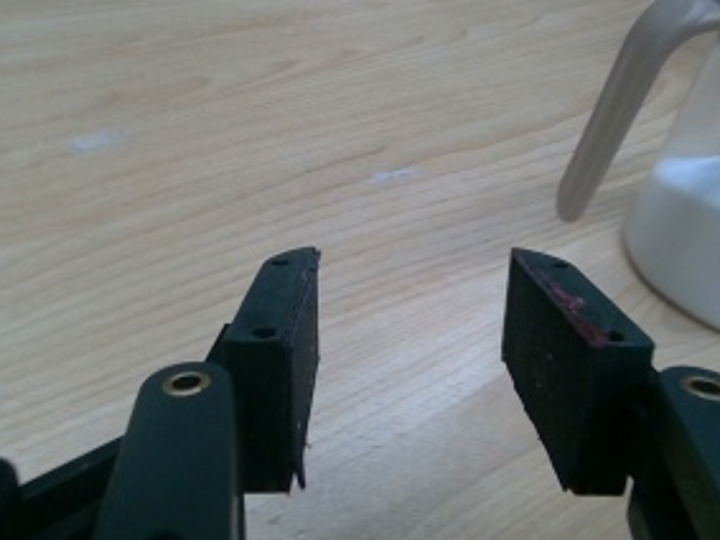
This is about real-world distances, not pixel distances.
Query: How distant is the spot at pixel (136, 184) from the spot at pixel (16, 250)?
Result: ~0.049 meters
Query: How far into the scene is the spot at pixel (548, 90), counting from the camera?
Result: Somewhere near 0.292 meters.
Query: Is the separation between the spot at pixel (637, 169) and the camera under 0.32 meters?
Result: Yes.
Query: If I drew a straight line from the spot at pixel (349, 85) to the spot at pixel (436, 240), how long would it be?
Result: Approximately 0.121 meters.
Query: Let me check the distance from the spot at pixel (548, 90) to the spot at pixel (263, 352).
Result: About 0.268 meters.
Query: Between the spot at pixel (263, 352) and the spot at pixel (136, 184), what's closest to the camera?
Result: Pretty sure it's the spot at pixel (263, 352).
